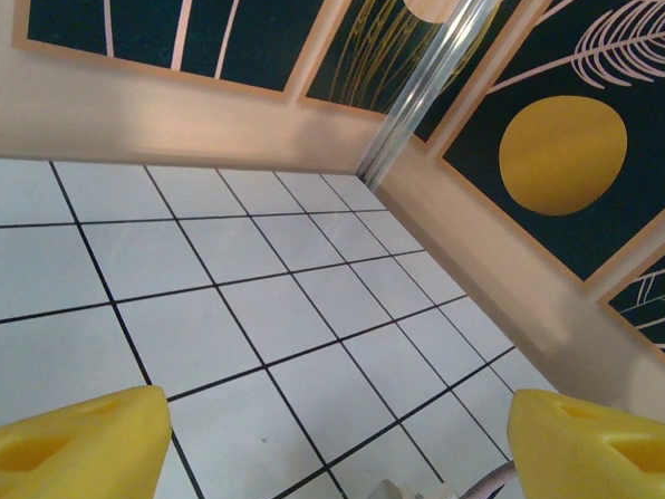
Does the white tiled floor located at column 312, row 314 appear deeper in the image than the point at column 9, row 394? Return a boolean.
True

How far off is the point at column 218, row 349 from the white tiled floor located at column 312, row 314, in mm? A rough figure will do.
123 millimetres

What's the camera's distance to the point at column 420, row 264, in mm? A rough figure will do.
685 millimetres

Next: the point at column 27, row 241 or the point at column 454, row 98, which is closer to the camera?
The point at column 27, row 241

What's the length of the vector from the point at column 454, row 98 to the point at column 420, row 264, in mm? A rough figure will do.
303 millimetres

